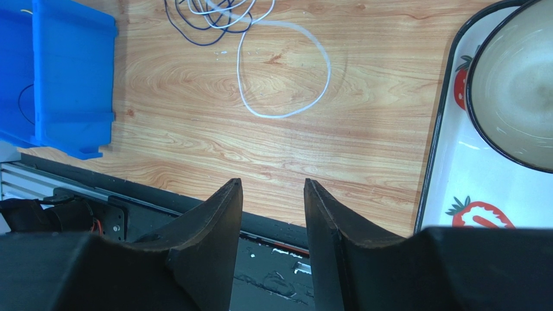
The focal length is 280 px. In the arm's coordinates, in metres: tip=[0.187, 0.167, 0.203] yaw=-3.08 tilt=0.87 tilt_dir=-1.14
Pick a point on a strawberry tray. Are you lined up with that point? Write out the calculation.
Strawberry tray: at (448, 194)
Going straight down, the gripper lands at: (338, 155)
Offset right in the image ≈ 0.112 m
Offset up in the image ≈ -0.037 m
Image right, in the arm's axes = (cos(yaw), sin(yaw)) = (cos(-3.08), sin(-3.08)) = (-0.998, -0.062)
Image up, in the arm's axes = (-sin(yaw), cos(yaw)) = (0.062, -0.998)
Move = offset right × image right + offset up × image up = 0.112 × (-0.998, -0.062) + (-0.037) × (0.062, -0.998) = (-0.114, 0.030) m
New position = tip + move = (0.187, 0.167) + (-0.114, 0.030) = (0.073, 0.197) m
Distance to move = √((-0.114)² + 0.030²) = 0.118 m
Lined up (within 0.02 m)? 0.118 ≥ 0.02, so no
